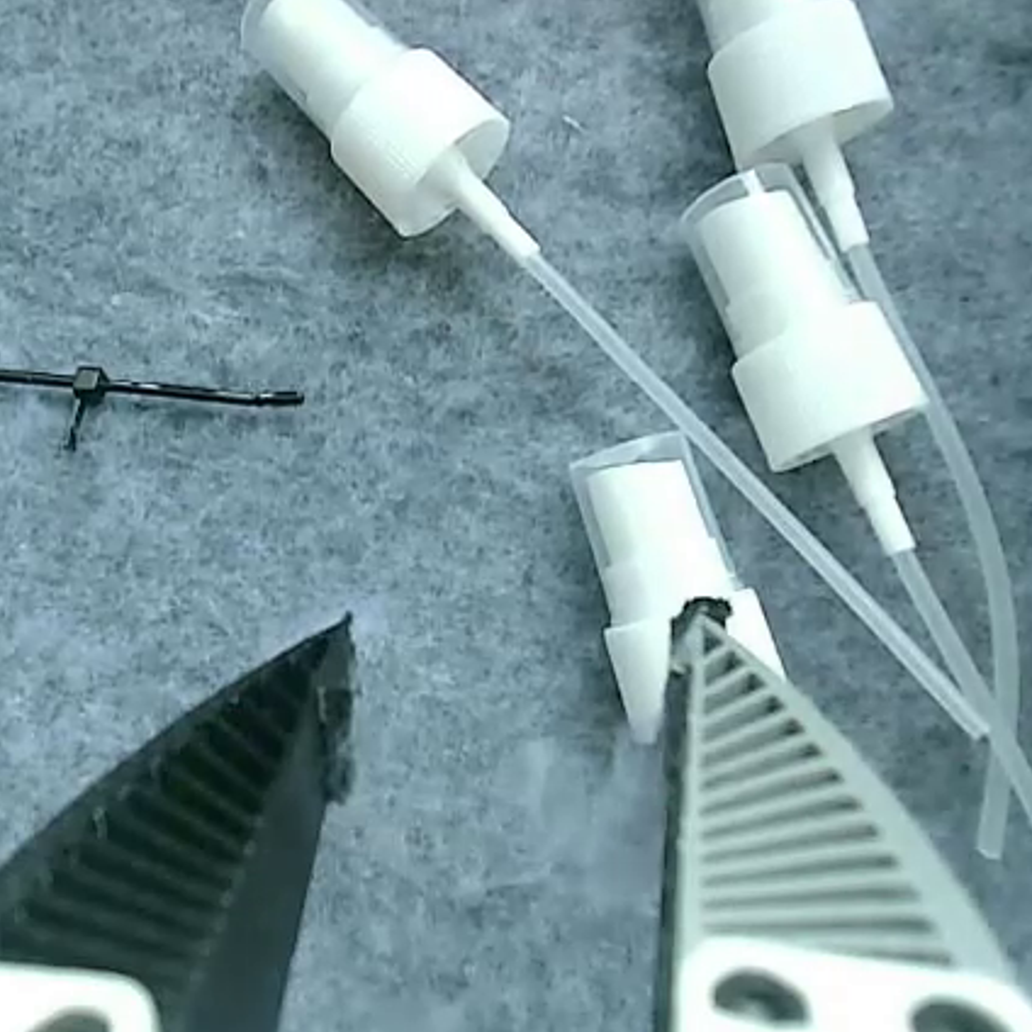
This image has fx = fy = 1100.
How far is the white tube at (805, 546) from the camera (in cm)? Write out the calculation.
Physical span ≈ 9.5 cm
Edge pixels: (529, 256), (983, 732)
Apparent span = sqrt((983 - 529)^2 + (732 - 256)^2) = 658 px
Depth = focal length * physical span / apparent span = 1100 * 9.5 / 658 = 15.9 cm
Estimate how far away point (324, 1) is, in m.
0.168
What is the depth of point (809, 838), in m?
0.094
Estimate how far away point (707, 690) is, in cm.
11.7
